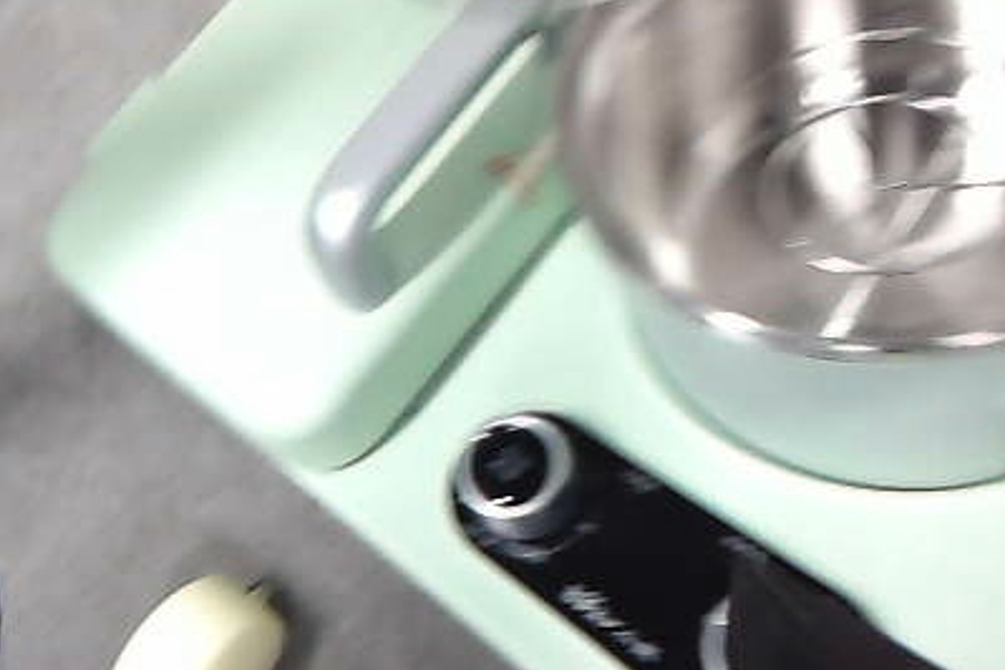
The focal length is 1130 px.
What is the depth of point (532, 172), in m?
0.360
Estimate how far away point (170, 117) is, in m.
0.428
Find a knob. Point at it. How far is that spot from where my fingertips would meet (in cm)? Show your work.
Where the fingertips would meet: at (371, 602), depth ≈ 12.3 cm
Knob: at (520, 489), depth ≈ 32.2 cm
Forward = object depth − fingertip depth = 32.2 − 12.3 = 19.9 cm
Right of the fingertips ≈ 4.4 cm
Down from the fingertips ≈ 1.6 cm
Total distance = √(forward² + right² + down²) = √(19.9² + 4.4² + 1.6²) = 20.4 cm
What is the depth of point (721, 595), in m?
0.304
